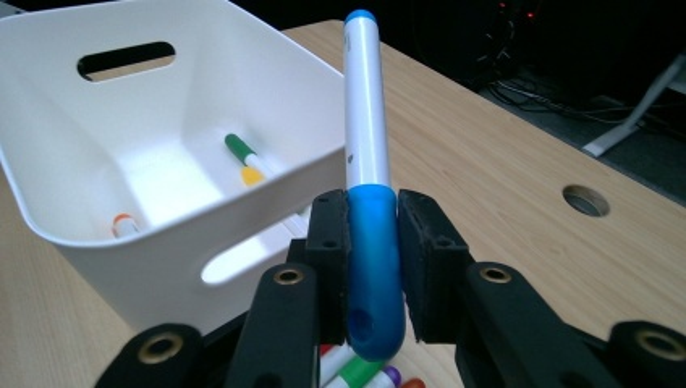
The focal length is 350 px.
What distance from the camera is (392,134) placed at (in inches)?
17.34

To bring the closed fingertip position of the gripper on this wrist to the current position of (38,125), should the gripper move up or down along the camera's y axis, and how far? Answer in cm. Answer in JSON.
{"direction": "up", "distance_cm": 6.1}

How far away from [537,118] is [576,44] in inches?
14.65

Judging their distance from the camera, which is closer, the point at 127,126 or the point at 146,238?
the point at 146,238

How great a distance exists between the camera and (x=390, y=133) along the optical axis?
0.444 metres

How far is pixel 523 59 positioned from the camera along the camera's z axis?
79.12 inches

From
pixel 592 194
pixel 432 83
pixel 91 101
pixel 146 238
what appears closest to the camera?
pixel 146 238

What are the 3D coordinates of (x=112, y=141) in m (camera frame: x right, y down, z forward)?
(-0.227, -0.052, 0.346)

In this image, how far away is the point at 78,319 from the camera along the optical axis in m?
0.254

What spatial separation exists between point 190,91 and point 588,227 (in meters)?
0.436

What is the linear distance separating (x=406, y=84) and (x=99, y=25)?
386mm

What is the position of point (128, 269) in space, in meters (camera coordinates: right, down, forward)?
(-0.088, 0.031, 0.143)

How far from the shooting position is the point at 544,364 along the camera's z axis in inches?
1.82

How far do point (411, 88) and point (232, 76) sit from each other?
0.278 meters

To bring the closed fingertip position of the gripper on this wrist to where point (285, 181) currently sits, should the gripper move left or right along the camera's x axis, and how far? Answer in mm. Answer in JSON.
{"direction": "left", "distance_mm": 36}

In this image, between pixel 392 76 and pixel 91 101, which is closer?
pixel 91 101

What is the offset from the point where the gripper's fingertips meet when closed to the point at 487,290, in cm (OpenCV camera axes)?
(1.6, 1.0, -5.2)

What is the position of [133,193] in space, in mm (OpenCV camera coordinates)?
(-201, -1, 336)

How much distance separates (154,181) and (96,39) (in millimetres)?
132

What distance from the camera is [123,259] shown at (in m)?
0.138

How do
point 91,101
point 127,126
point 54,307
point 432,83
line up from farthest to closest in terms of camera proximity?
point 432,83 → point 127,126 → point 91,101 → point 54,307

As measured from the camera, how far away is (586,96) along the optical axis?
1667 mm

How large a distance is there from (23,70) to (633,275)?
543 mm

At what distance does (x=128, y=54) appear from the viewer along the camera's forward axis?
3.791ft

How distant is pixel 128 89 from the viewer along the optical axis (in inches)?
13.02

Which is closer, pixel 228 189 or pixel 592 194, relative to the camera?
pixel 228 189

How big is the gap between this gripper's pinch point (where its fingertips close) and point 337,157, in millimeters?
74
